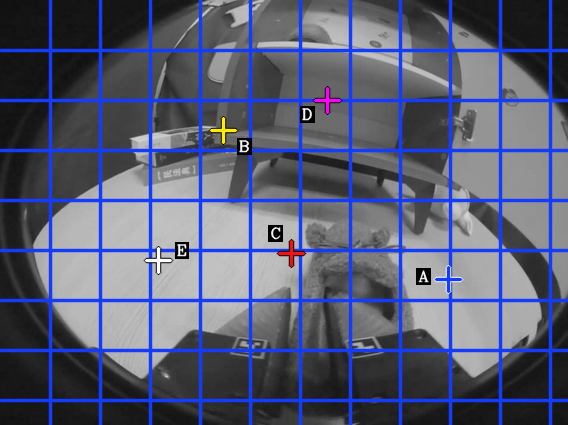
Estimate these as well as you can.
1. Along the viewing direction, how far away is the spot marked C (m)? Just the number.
0.229
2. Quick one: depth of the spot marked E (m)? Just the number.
0.185
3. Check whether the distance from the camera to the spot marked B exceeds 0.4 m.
No
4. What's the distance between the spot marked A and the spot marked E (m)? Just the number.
0.395
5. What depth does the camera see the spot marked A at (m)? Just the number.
0.181
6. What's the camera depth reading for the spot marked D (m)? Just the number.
0.410
